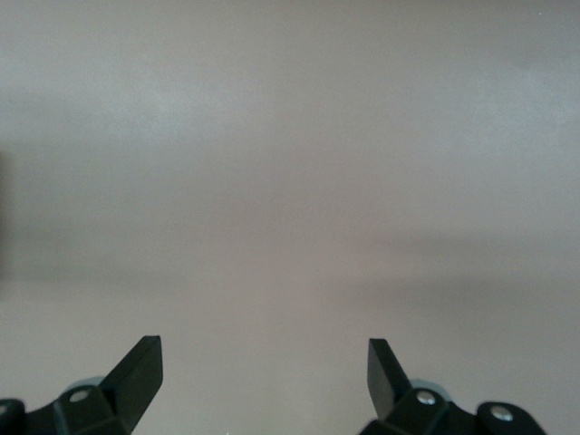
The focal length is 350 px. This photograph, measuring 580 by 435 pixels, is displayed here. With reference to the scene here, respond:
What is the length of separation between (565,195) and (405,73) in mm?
302

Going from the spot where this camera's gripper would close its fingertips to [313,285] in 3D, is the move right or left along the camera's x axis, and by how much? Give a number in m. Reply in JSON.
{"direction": "right", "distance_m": 0.044}

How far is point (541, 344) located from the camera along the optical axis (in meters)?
0.559

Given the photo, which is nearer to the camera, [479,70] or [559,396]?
[479,70]

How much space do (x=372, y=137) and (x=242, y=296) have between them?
0.319 m

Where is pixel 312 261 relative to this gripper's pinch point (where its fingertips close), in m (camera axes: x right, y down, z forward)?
(0.042, 0.007, 0.386)

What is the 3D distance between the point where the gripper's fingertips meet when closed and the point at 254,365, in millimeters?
460

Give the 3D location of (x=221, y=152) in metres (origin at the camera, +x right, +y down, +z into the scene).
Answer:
(-0.106, -0.100, 0.528)

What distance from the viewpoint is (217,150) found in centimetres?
52.7

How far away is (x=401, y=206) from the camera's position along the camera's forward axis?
0.531 meters

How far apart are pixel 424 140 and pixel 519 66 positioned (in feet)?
0.541

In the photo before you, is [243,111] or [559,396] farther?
[559,396]

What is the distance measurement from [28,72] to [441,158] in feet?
2.059

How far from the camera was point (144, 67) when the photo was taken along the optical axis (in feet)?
1.676

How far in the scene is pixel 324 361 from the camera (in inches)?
22.69

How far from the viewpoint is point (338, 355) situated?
0.574 meters

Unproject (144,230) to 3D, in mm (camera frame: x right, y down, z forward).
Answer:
(-233, 19, 552)

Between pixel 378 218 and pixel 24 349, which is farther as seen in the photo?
pixel 24 349

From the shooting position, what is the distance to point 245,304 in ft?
1.855

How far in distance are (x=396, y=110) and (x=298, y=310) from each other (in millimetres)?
341

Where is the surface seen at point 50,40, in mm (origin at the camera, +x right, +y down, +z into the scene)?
(-355, -262, 509)

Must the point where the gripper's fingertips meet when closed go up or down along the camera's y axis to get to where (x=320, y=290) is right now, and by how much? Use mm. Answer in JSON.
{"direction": "down", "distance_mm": 54}

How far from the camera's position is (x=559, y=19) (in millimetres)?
481

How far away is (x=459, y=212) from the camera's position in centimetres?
53.0

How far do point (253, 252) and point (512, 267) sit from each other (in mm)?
404
